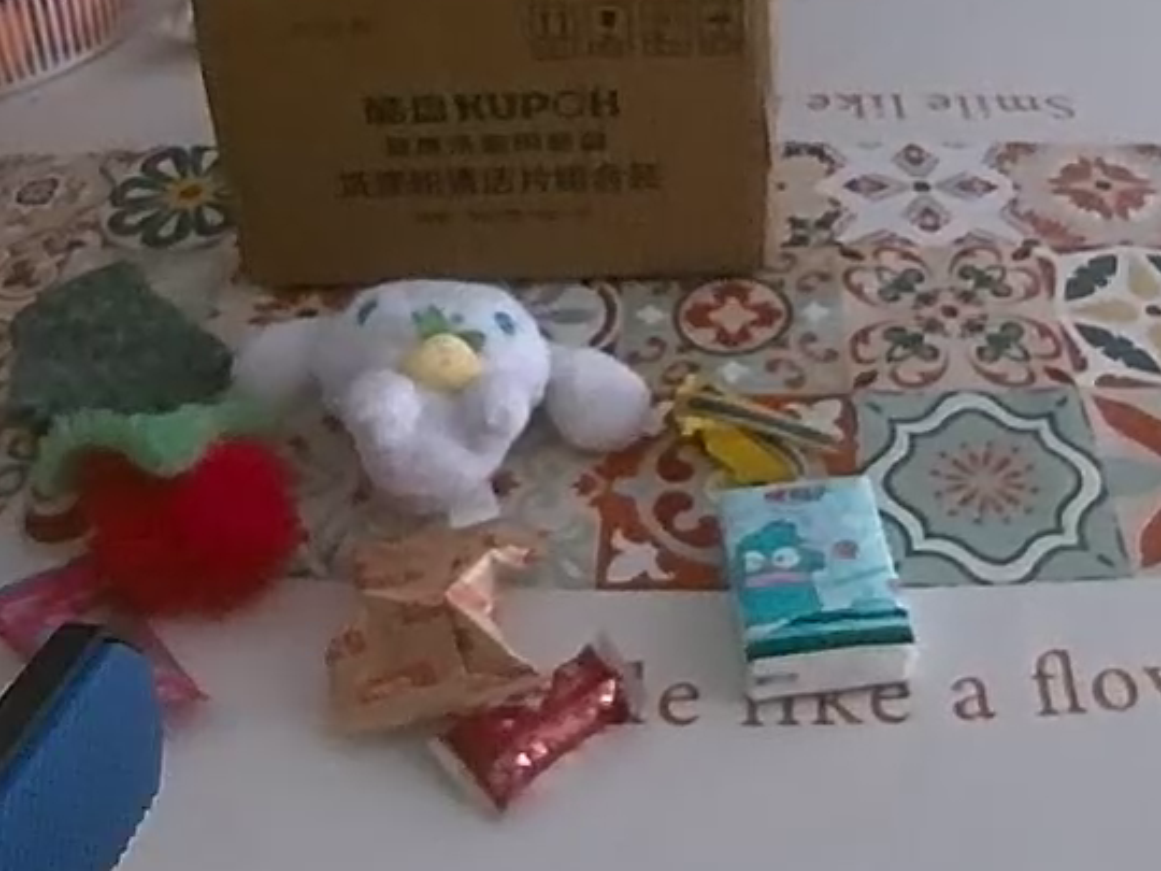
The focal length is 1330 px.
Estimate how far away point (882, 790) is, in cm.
36.8
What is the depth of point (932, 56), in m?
0.75
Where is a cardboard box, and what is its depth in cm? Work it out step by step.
Pixel: (463, 59)
Opposite edges: (203, 73), (770, 55)
Span in pixels = √((770 − 203)² + (73 − 55)²) = 567 px
True span ≈ 22.7 cm
Depth = focal length × true span ÷ span in pixels = 1330 × 22.7 ÷ 567 = 53.2 cm
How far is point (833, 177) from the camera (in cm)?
64.2
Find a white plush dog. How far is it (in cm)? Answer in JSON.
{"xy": [439, 370], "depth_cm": 43.5}
